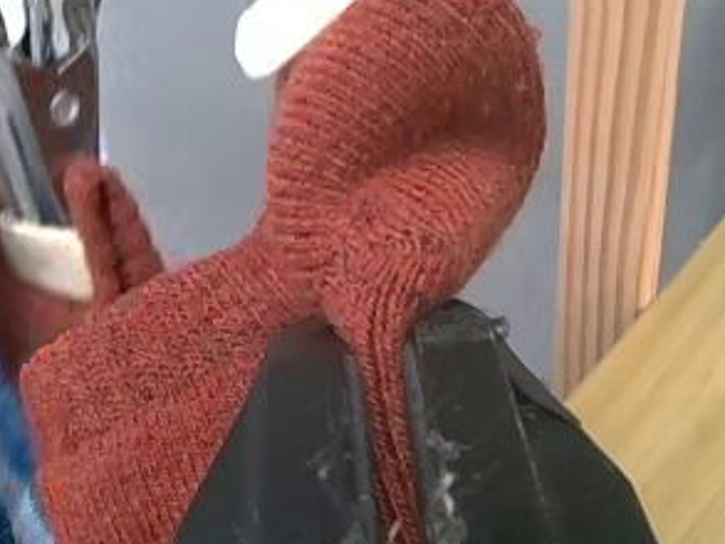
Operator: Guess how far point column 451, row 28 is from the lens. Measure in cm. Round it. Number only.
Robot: 9
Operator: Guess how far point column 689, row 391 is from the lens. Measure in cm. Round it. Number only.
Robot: 39
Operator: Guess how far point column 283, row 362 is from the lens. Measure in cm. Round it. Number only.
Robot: 9
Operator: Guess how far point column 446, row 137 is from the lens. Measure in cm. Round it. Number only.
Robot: 10
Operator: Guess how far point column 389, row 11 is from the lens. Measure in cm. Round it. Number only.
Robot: 9
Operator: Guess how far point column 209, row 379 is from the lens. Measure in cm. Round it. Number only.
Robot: 11
